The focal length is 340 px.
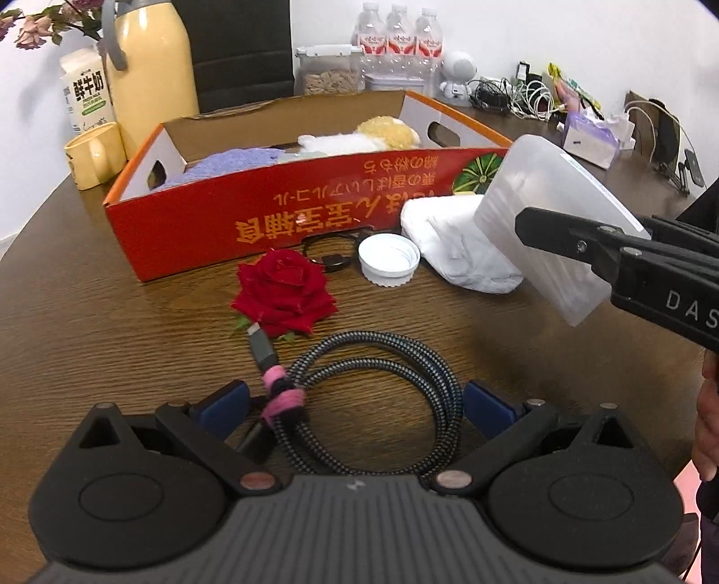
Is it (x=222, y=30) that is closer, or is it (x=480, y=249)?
(x=480, y=249)

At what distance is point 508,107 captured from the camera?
628 mm

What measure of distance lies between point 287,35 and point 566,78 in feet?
2.407

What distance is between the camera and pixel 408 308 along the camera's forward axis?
212mm

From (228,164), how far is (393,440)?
276mm

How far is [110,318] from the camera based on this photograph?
199 mm

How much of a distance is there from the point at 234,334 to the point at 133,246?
10.1cm

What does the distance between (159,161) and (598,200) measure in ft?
1.217

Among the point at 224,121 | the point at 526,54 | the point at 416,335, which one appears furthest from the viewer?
the point at 526,54

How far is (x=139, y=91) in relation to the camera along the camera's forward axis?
33.4cm

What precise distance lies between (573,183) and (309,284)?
0.480 feet

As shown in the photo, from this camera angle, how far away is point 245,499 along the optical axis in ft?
0.172

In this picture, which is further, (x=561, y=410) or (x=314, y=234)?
(x=314, y=234)

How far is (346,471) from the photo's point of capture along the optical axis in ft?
0.432

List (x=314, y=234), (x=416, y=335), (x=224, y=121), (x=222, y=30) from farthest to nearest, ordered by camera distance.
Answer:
(x=222, y=30), (x=224, y=121), (x=314, y=234), (x=416, y=335)

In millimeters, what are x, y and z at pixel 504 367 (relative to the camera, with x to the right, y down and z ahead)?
(87, 39, 181)

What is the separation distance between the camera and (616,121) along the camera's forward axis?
0.393 metres

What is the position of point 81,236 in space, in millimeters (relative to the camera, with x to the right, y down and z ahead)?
(-308, -71, 276)

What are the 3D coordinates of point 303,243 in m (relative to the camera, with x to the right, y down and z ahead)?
(-0.041, -0.043, 0.251)

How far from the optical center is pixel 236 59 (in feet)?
1.480

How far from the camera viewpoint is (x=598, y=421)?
74mm

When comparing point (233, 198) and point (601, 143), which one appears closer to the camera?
point (233, 198)

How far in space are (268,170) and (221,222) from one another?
49 mm
